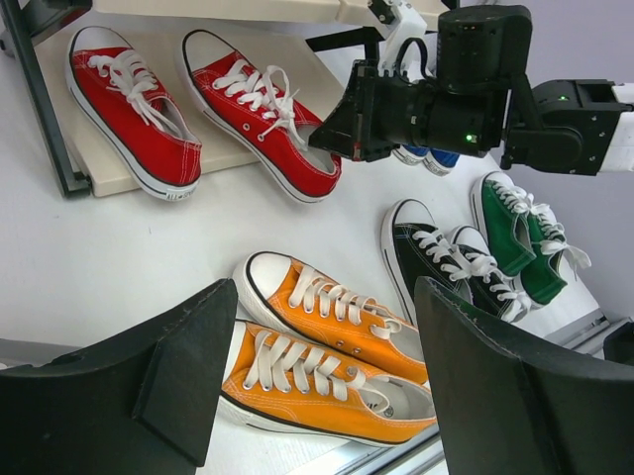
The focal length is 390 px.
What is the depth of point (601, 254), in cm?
76.4
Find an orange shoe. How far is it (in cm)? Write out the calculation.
Location: (287, 385)
Edge pixels: (319, 433), (340, 353)
Apparent size = sqrt((340 - 319)^2 + (433 - 353)^2) = 83 px
Actual size: about 7.3 cm
Depth = focal length * actual size / apparent size = 390 * 7.3 / 83 = 34.3 cm
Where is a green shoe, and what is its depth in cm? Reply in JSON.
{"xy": [498, 203], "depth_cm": 68.0}
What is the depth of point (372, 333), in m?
0.393
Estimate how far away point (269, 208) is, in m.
0.506
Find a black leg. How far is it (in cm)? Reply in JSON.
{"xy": [30, 25], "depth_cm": 32.9}
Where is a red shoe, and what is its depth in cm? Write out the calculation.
Location: (113, 86)
Edge pixels: (105, 135), (164, 90)
Apparent size = sqrt((164 - 105)^2 + (135 - 90)^2) = 74 px
Actual size: about 7.8 cm
Depth = focal length * actual size / apparent size = 390 * 7.8 / 74 = 41.1 cm
